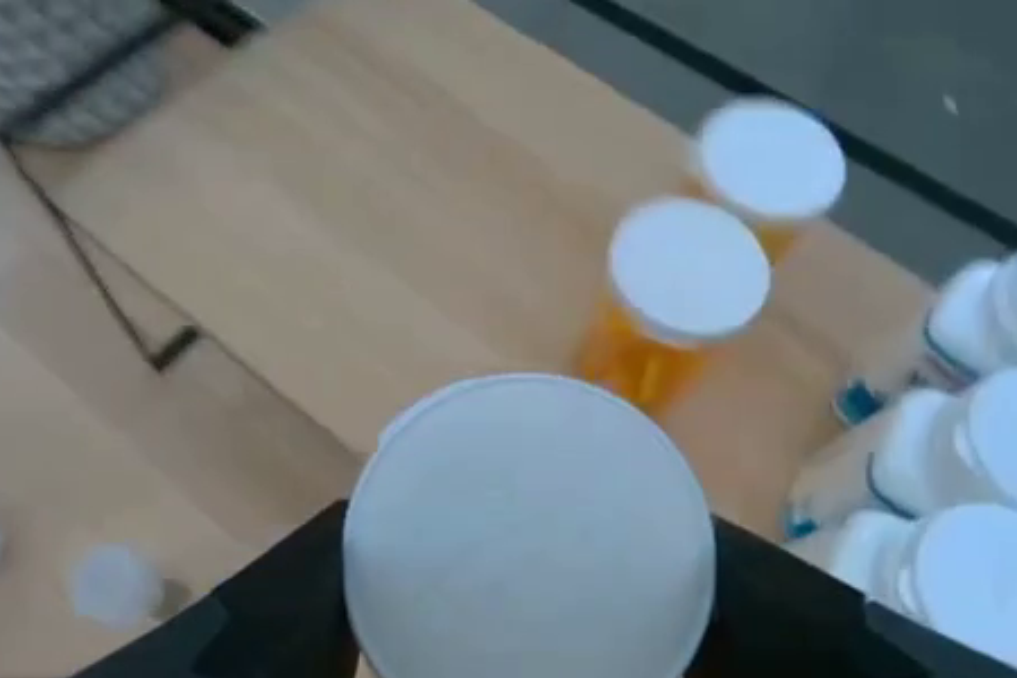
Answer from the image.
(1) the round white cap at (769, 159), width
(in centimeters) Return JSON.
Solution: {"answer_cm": 4.5}
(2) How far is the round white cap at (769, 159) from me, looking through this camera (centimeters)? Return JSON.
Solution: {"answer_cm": 22.2}
